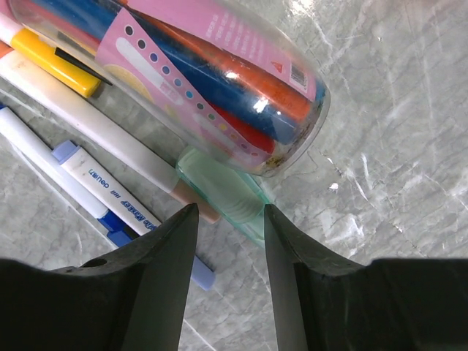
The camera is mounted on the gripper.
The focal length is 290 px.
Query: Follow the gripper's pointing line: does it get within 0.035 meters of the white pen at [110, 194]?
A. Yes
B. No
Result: B
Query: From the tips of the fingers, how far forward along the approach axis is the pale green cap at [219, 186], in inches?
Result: 0.2 inches
